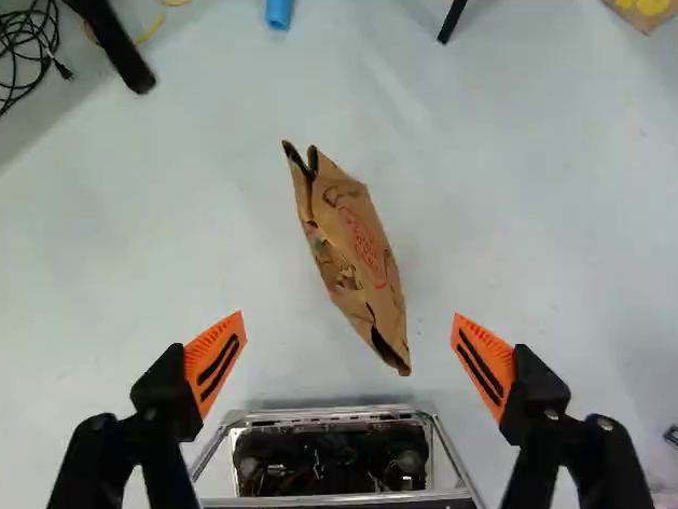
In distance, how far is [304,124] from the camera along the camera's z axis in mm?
711

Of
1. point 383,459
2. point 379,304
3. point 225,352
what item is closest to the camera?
point 225,352

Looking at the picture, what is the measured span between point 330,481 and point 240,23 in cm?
116.6

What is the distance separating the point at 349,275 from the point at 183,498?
328 mm

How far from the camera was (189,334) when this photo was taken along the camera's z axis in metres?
0.74

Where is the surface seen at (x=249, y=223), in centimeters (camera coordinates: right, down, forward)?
(-24.7, -8.4, 72.4)

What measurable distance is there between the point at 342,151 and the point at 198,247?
1.562 ft

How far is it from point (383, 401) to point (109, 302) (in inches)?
32.94

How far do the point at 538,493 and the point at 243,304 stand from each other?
0.74 meters

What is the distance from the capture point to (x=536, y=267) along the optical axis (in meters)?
0.70

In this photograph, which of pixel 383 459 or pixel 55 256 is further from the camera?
pixel 55 256

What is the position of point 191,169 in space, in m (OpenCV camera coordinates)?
(-0.403, -0.230, 0.724)

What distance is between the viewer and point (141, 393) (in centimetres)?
10.9

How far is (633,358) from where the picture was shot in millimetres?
695

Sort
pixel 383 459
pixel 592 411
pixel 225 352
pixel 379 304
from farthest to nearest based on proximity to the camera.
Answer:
1. pixel 592 411
2. pixel 383 459
3. pixel 379 304
4. pixel 225 352

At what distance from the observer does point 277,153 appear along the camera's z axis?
2.349 feet

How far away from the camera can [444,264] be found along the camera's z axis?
0.71 m

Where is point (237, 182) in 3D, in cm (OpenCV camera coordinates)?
(-27.7, -19.5, 72.1)

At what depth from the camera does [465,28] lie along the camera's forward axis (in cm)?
69.2

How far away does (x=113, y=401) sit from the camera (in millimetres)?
752

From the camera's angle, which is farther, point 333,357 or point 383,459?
point 333,357

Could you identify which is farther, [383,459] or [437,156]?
[437,156]

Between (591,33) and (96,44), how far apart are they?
1.38m
